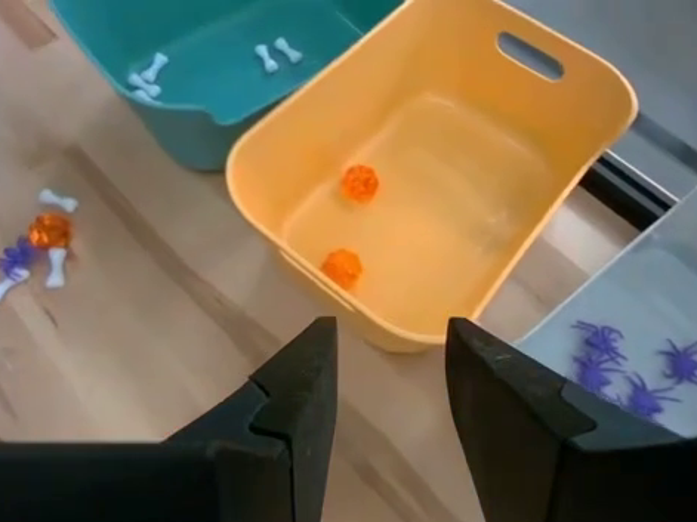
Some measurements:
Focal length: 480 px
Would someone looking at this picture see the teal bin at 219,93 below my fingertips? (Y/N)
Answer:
N
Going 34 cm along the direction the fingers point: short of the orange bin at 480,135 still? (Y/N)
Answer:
N
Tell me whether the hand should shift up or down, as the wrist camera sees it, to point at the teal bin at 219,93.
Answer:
up
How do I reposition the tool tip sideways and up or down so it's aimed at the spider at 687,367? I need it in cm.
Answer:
18.0 to the right, 9.7 down
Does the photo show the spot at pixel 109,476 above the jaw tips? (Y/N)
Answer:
N
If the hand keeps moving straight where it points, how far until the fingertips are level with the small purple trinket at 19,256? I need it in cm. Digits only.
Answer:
17.2
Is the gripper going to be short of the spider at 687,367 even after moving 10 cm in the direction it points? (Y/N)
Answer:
Y
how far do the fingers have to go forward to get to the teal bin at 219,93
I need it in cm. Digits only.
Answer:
26.6
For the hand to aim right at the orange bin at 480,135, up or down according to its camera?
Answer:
up
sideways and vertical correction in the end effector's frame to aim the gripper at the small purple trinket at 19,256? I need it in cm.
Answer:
21.1 to the left, 4.1 down
